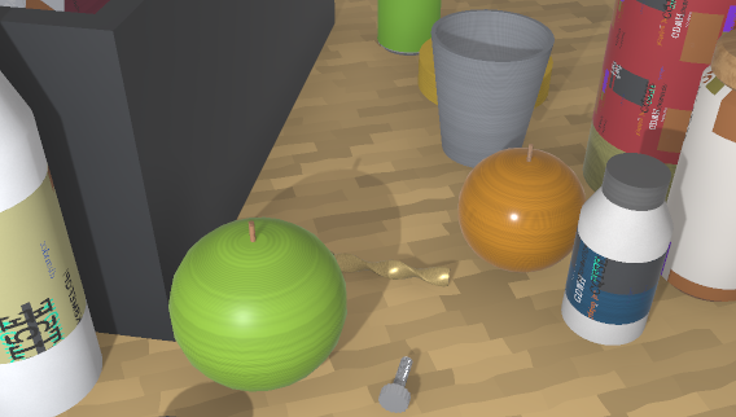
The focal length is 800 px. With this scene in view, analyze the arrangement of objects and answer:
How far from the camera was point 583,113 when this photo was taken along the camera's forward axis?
603mm

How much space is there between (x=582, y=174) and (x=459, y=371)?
20.0 centimetres

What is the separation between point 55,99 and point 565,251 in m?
0.263

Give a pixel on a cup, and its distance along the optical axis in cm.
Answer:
[487,88], 49.6 cm

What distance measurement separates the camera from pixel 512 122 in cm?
51.8

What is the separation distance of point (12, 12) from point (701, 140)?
316mm

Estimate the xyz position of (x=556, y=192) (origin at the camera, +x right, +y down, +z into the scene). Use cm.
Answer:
(9.9, -0.8, 41.8)

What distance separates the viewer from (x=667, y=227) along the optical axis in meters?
0.378

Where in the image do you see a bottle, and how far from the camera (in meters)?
(618, 251), 0.376 meters

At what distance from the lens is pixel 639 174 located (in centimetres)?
37.0

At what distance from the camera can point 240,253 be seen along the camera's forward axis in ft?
1.163

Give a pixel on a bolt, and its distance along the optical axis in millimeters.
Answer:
(397, 391), 370 millimeters

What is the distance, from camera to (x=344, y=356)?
40.6 cm

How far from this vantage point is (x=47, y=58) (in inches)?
12.84

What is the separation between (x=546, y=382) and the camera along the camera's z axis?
392 millimetres

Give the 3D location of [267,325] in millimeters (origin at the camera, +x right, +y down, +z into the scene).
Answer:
(-42, 50, 344)
